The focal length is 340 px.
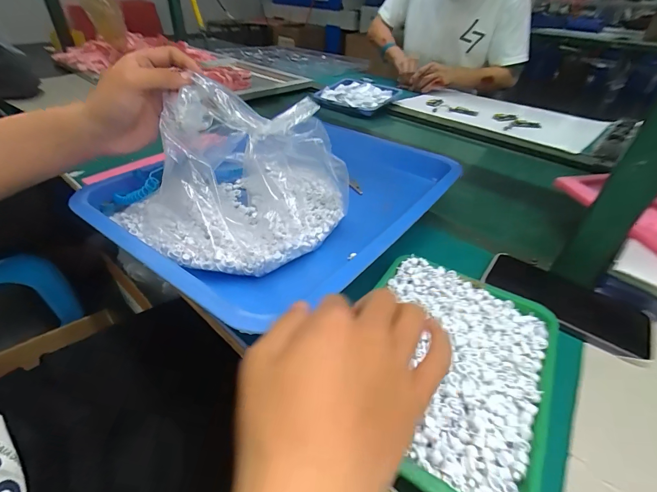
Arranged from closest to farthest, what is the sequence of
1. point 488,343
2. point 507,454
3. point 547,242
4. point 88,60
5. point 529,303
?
point 507,454
point 488,343
point 529,303
point 547,242
point 88,60

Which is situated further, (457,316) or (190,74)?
(190,74)

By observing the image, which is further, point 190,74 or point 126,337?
point 126,337

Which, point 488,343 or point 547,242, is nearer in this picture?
point 488,343

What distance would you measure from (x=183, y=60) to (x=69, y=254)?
876 millimetres

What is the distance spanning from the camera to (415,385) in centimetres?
19.5

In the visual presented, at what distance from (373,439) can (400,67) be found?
1.220 m

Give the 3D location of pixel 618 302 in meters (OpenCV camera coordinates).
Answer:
(0.318, 0.062, 0.369)

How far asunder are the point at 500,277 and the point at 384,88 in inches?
30.87

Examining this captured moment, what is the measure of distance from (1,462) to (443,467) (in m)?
0.397

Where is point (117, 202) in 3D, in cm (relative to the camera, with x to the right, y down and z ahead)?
(-24.6, -5.1, 39.3)

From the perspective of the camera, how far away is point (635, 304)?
0.362 meters

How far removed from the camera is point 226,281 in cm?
33.2

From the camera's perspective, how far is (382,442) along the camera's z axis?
0.503ft

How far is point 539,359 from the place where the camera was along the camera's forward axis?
0.290m

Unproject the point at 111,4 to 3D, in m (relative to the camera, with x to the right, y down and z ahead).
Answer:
(-0.613, -0.681, 0.950)

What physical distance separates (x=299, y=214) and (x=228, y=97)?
0.485 ft

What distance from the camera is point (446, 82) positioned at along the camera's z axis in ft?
3.646

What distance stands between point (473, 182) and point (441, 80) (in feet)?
2.125

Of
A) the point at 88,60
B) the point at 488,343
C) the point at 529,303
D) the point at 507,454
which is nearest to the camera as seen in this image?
the point at 507,454

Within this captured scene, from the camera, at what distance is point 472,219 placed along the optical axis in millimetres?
529

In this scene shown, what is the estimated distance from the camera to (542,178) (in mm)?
738

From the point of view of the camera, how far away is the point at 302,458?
14.5cm
